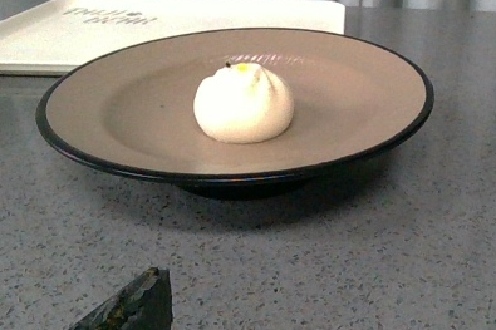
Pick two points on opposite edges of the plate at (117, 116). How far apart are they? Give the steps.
Real size ≈ 21.1 cm
Edges: (43, 135), (431, 85)
Apparent size = sqrt((431 - 43)^2 + (135 - 85)^2) = 391 px
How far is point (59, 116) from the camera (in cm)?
26.6
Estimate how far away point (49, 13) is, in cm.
61.8
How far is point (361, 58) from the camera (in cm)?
35.3
